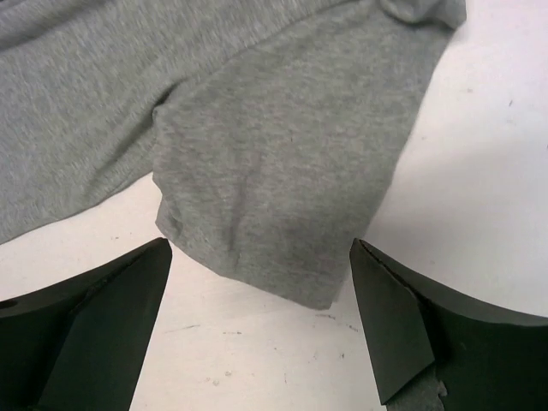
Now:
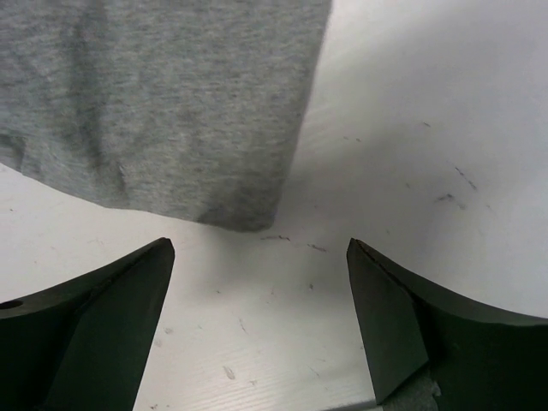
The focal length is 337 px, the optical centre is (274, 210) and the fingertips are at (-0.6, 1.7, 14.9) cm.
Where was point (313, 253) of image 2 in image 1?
[349, 332]
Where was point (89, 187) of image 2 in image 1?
[218, 262]
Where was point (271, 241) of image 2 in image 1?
[322, 317]
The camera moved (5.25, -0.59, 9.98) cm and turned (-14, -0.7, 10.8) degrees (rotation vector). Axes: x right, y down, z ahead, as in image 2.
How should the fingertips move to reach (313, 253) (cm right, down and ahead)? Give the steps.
Match in image 1: (349, 332)
Lens distortion: small
Without the rotation = (349, 332) rotated by (14, 0.7, -10.8) degrees = (362, 230)
Shift in x = 362 − 313 = 49 px
Pixels from centre = 362 − 274 = 88 px
Depth = (focal length × move right − pixels from centre × move ahead) ÷ shift = (337 × 5.25 − 88 × 9.98) ÷ 49 = (1769.25 − 878.24) ÷ 49 = 891.01 ÷ 49 = 18.2 cm
Right of the camera = (x − centre x) × depth ÷ focal length = (313 − 274) × 18.2 ÷ 337 = 2.1 cm
Down from the camera = (y − centre y) × depth ÷ focal length = (253 − 210) × 18.2 ÷ 337 = 2.3 cm
From the fingertips = (right, down, depth) − fingertips = (2.1, 2.3, 18.2) − (-0.6, 1.7, 14.9) = (2.7, 0.6, 3.3) cm
Between the fingers? no
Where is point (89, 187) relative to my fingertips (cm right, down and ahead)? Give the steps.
Match in image 1: (218, 262)
Lens distortion: small
Without the rotation = (218, 262) rotated by (14, 0.7, -10.8) degrees = (226, 189)
Shift in x = 226 − 89 = 137 px
Pixels from centre = 226 − 274 = -48 px
Depth = (focal length × move right − pixels from centre × move ahead) ÷ shift = (337 × 5.25 − (-48) × 9.98) ÷ 137 = (1769.25 − (-479.04)) ÷ 137 = 2248.29 ÷ 137 = 16.4 cm
Right of the camera = (x − centre x) × depth ÷ focal length = (89 − 274) × 16.4 ÷ 337 = -9.0 cm
Down from the camera = (y − centre y) × depth ÷ focal length = (187 − 210) × 16.4 ÷ 337 = -1.1 cm
From the fingertips = (right, down, depth) − fingertips = (-9.0, -1.1, 16.4) − (-0.6, 1.7, 14.9) = (-8.4, -2.8, 1.5) cm
Between the fingers? no
